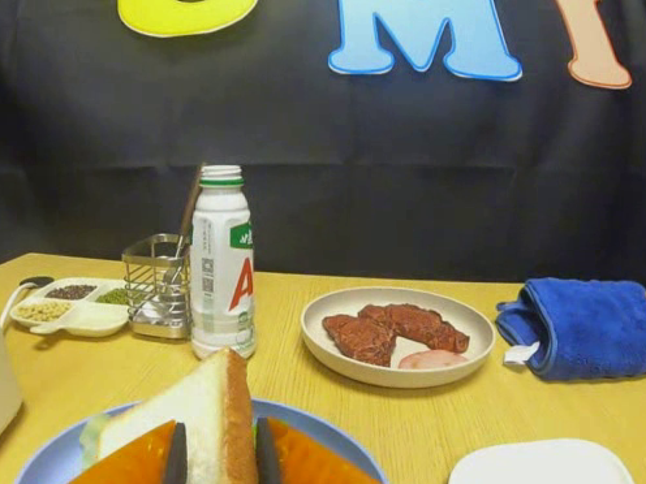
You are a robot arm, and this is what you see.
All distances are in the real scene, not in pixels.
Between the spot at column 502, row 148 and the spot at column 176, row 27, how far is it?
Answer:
616 millimetres.
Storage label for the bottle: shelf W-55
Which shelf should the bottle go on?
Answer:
The bottle should go on shelf W-55.
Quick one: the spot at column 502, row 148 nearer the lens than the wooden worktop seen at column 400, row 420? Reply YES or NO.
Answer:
NO.
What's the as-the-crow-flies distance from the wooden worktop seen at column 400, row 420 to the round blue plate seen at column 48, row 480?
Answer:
254 millimetres.
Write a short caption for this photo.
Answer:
Robot gripper making a sandwich at a table
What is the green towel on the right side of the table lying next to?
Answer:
The towel is blue; it's beside the dish of meat.
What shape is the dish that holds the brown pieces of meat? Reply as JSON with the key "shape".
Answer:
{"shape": "oval"}
